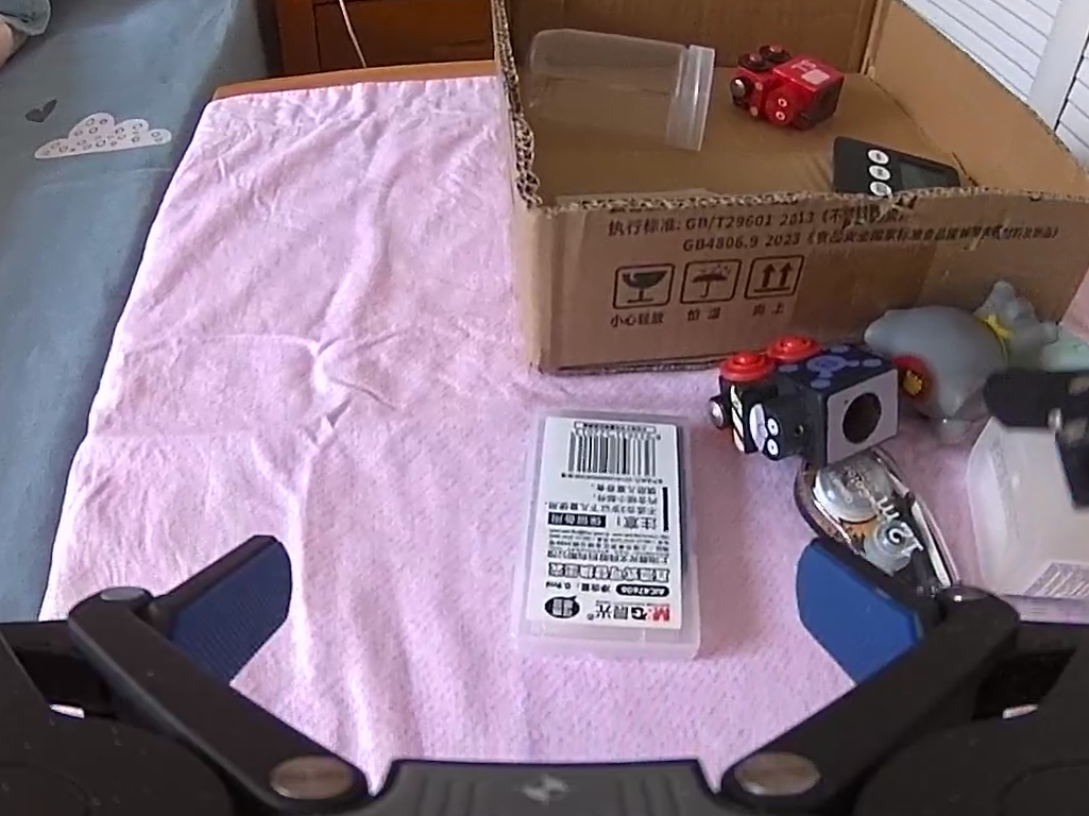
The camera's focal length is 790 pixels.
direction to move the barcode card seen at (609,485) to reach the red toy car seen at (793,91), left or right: right
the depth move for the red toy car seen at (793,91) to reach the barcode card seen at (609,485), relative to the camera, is closer
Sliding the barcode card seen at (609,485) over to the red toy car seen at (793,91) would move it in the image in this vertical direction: up.
